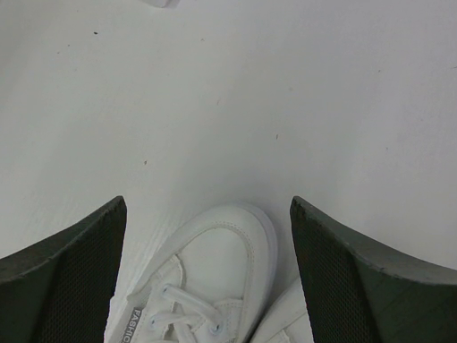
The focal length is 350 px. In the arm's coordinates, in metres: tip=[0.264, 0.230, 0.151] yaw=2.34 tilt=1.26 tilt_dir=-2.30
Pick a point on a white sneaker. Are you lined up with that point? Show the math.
White sneaker: pixel (196, 304)
Where the gripper would land if lowered straight down: (236, 239)
Gap right in the picture ≈ -0.024 m
Gap up in the picture ≈ -0.039 m
Picture right, in the arm's axes = (cos(yaw), sin(yaw)) = (cos(2.34), sin(2.34)) = (-0.696, 0.718)
Picture up, in the arm's axes = (-sin(yaw), cos(yaw)) = (-0.718, -0.696)
Move = gap right × picture right + gap up × picture up = -0.024 × (-0.696, 0.718) + (-0.039) × (-0.718, -0.696) = (0.045, 0.010) m
Goal = tip + move = (0.264, 0.230) + (0.045, 0.010) = (0.309, 0.240) m
Distance to move = √(0.045² + 0.010²) = 0.046 m
Lined up (within 0.02 m)? 0.046 ≥ 0.02, so no
